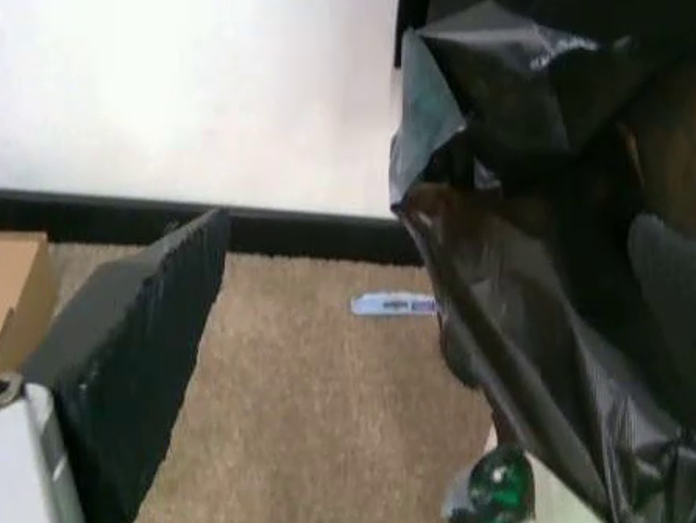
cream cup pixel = cream cup not visible
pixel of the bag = column 545, row 319
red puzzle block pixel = not found
